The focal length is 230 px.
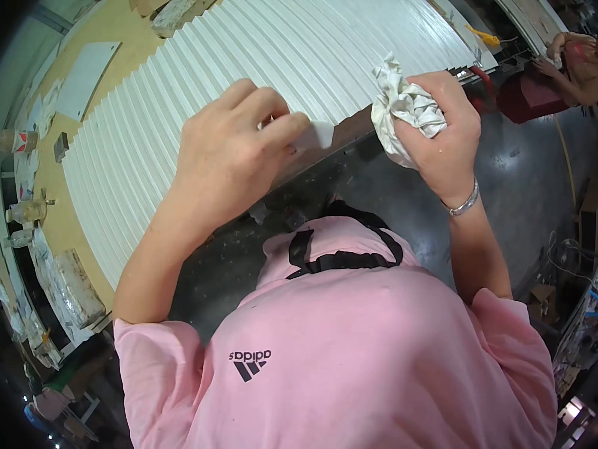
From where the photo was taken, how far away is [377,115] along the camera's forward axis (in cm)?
20.2

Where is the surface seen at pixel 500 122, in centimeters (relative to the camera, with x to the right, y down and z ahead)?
(167.4, -85.3, 122.1)

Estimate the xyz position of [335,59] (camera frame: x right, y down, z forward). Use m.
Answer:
(0.042, -0.203, 0.228)

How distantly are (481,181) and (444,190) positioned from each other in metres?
1.553

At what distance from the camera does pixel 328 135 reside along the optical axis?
0.682 feet

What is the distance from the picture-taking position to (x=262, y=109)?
0.152 meters

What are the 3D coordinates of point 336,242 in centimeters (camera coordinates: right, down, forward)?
(5.8, 2.9, 35.7)

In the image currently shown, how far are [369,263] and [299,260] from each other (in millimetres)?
100

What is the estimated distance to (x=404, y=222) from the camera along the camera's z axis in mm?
1365

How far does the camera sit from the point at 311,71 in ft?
0.761

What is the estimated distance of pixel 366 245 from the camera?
0.356m

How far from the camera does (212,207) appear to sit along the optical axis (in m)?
0.160

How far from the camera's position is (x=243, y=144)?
13.9 cm

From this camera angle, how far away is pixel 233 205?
16.4cm

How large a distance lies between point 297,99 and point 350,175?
113.8 cm
